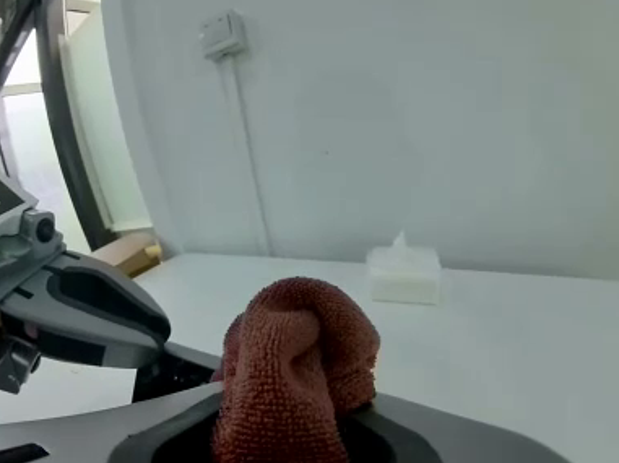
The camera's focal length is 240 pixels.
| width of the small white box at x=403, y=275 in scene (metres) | 0.098 |
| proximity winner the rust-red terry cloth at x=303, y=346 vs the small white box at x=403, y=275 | rust-red terry cloth |
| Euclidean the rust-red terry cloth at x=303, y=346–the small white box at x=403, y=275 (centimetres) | 28.3 |
